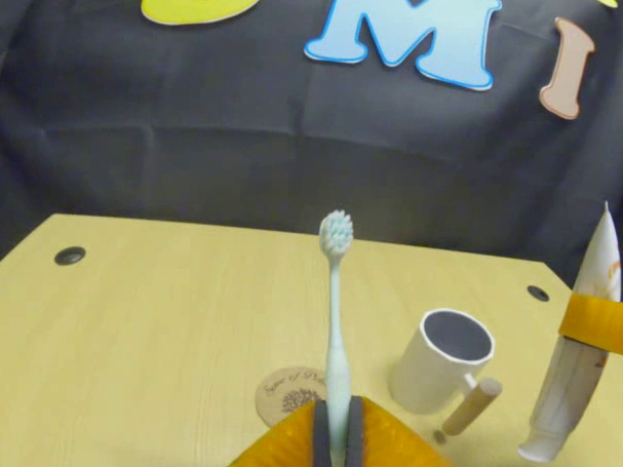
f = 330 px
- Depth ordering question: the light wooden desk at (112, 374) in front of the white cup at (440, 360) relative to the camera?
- no
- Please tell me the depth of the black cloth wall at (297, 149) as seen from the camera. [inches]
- The camera is 27.7 in from the black cloth wall at (297, 149).
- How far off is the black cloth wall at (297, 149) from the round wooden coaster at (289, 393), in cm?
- About 56.0 cm apart.
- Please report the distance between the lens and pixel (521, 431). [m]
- About 0.280 m.
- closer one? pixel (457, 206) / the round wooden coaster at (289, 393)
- I'd say the round wooden coaster at (289, 393).
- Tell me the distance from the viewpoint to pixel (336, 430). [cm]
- 11.0 cm from the camera.
